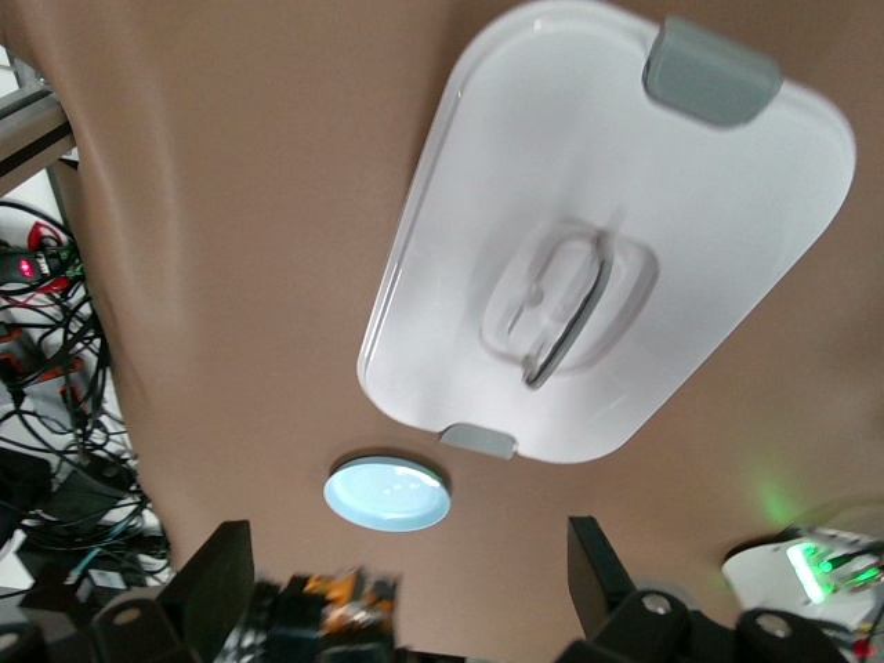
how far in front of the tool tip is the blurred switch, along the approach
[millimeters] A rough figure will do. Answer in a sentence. Projected onto the approach axis, the distance from the fingertips to the blurred switch comes to 67 mm.
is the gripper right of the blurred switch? Yes.
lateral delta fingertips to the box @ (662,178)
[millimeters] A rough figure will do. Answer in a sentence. The arm's lateral step to align the jaws with the box is 132 mm to the right.
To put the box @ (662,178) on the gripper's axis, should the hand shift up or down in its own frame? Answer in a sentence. In the gripper's frame, pointing straight at the box @ (662,178) requires the gripper to move up.
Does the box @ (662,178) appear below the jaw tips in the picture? No.
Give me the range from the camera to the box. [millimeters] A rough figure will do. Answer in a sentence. From the viewpoint of this photo, the box is 294 mm away.
